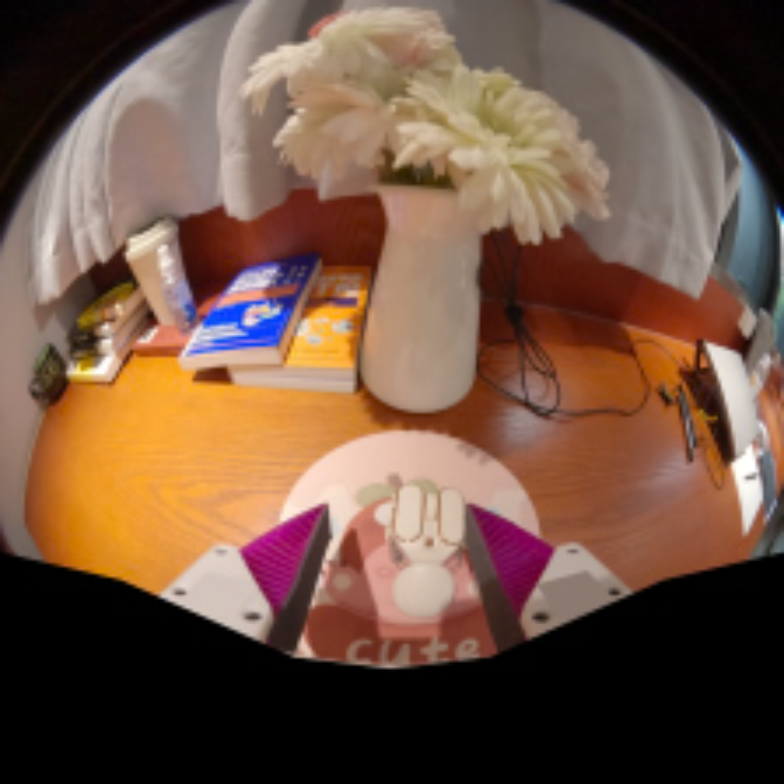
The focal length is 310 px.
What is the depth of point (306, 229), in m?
0.39
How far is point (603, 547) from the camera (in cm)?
21.7
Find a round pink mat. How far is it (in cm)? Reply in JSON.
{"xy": [355, 470], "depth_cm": 27.1}
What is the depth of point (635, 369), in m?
0.38
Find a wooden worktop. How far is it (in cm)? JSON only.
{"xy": [211, 456], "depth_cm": 27.3}
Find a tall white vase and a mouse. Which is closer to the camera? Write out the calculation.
Tall white vase: at (421, 309), depth ≈ 24.2 cm
Mouse: at (425, 537), depth ≈ 20.4 cm
Comparison: 20.4 < 24.2
Closer: mouse
